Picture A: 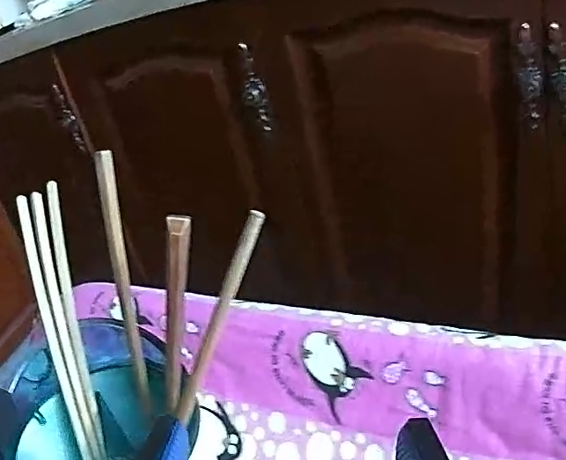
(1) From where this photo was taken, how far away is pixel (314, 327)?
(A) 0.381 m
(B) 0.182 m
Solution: A
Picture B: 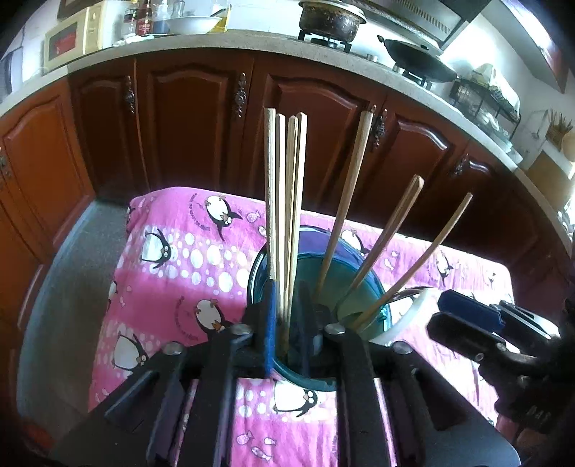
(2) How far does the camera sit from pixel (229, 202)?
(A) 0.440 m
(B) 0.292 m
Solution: B
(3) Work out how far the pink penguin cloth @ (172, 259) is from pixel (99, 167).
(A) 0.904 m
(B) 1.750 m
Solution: A
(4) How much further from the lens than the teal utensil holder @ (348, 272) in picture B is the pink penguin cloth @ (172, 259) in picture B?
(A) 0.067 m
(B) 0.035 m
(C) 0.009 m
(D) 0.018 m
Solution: A
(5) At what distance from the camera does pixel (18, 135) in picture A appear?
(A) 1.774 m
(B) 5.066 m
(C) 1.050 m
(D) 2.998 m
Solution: C
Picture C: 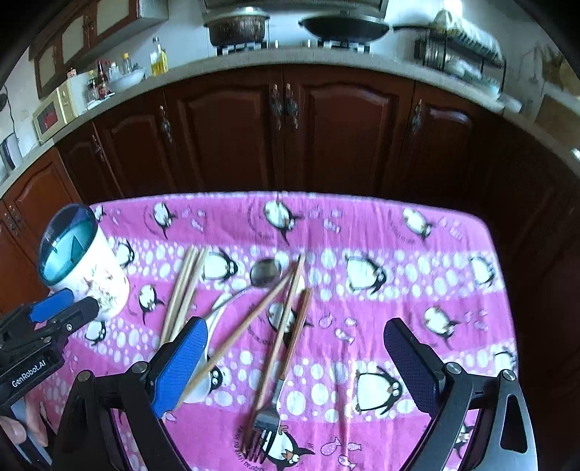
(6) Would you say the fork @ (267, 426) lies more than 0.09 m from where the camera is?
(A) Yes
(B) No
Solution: A
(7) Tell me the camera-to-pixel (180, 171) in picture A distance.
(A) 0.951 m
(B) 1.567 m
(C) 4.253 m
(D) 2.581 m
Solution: A
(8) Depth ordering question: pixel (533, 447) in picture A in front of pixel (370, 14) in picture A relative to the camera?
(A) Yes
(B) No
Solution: A
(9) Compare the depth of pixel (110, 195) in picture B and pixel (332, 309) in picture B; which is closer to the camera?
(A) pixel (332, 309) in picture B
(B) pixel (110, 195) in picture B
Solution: A
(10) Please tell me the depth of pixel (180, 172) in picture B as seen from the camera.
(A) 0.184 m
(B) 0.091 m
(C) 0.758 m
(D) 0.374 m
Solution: C
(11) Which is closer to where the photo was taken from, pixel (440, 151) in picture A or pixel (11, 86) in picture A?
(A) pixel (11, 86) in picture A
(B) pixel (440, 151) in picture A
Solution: B
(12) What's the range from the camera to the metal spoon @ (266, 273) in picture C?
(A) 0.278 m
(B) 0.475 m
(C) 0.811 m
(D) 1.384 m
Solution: A
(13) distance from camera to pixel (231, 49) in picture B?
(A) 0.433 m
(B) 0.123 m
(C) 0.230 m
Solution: A
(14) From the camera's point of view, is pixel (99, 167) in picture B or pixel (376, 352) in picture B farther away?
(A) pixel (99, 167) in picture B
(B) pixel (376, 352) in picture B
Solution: A
